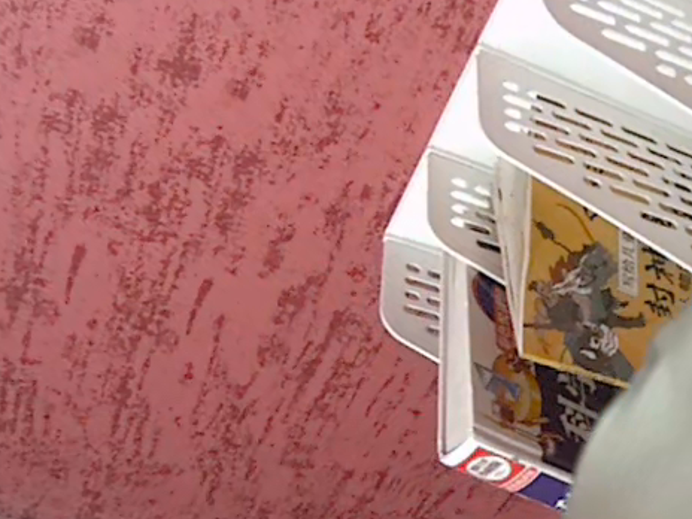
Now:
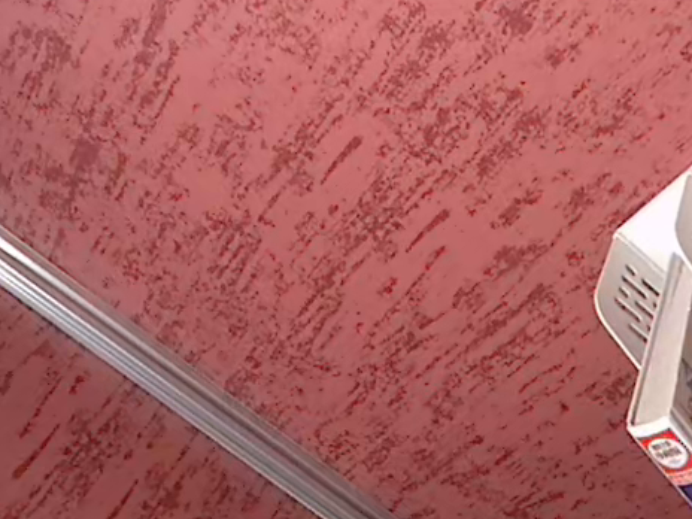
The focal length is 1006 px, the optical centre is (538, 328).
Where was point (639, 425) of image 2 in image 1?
[451, 452]
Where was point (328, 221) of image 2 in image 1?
[94, 336]
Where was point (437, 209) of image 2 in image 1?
[198, 282]
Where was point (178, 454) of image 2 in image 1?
out of view
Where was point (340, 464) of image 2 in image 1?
out of view
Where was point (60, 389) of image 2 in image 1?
out of view
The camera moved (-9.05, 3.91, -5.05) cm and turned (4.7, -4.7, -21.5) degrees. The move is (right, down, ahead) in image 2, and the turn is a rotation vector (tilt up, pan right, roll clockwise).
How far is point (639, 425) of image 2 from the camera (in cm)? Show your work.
Same point in image 1: (451, 452)
Lens distortion: small, but non-square pixels can throw off triangulation
Estimated depth: about 58.1 cm
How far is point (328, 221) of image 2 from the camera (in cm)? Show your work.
Same point in image 1: (94, 336)
Lens distortion: small, but non-square pixels can throw off triangulation
Estimated depth: about 83.9 cm
